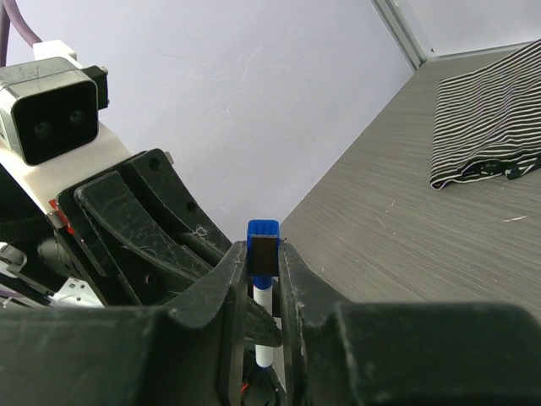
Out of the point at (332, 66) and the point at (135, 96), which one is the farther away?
The point at (332, 66) is farther.
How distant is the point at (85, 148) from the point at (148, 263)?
Approximately 0.075 m.
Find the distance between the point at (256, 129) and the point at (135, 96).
About 0.264 m, straight-line.
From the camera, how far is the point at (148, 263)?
Depth: 0.181 m.
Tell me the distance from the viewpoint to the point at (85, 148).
Somewhere near 0.187 m.
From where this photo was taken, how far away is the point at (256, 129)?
Close to 0.762 m.
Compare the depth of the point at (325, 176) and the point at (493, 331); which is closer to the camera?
The point at (493, 331) sits closer.
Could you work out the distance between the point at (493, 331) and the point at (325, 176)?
Straight line: 0.759 m.
